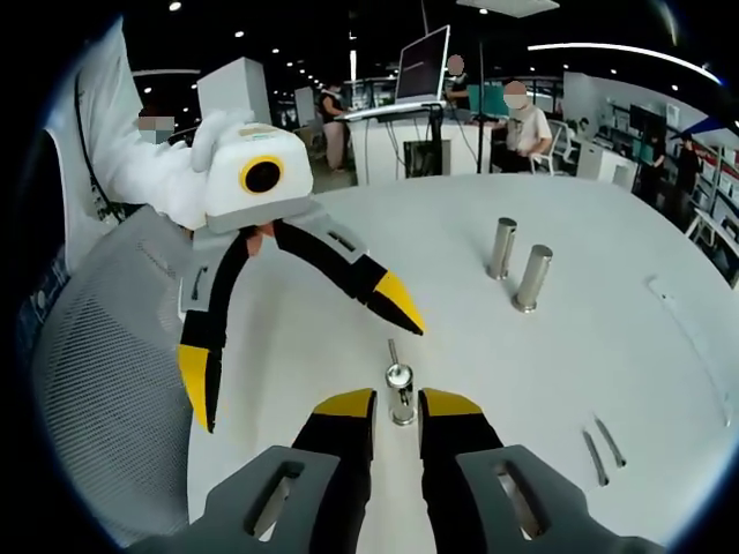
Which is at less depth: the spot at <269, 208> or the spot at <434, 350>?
spot at <269, 208>
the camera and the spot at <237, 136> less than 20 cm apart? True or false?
true
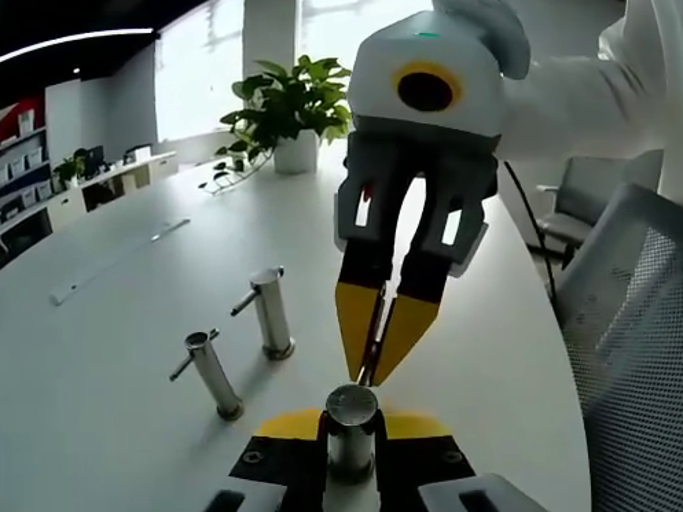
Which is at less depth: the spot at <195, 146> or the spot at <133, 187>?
spot at <133, 187>
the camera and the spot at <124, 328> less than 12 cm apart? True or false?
false
